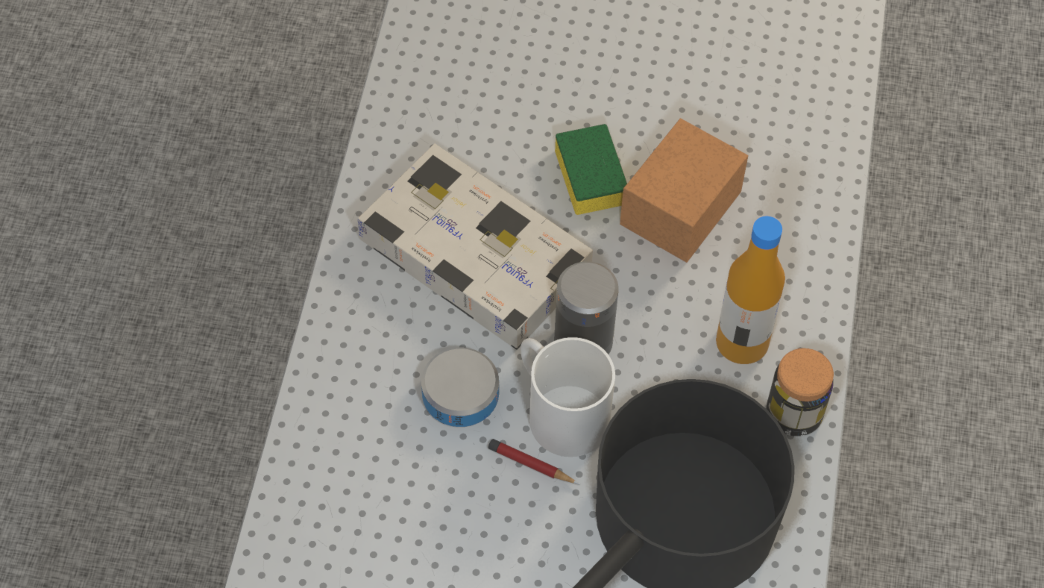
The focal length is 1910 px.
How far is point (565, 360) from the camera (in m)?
2.062
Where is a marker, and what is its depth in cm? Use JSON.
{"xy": [529, 461], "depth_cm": 205.4}
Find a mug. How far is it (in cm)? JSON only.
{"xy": [569, 386], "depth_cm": 211.2}
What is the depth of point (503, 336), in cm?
213.5
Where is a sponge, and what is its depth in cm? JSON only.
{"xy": [590, 169], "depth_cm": 222.6}
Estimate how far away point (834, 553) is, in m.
2.808
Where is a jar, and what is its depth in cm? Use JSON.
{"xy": [801, 391], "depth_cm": 200.9}
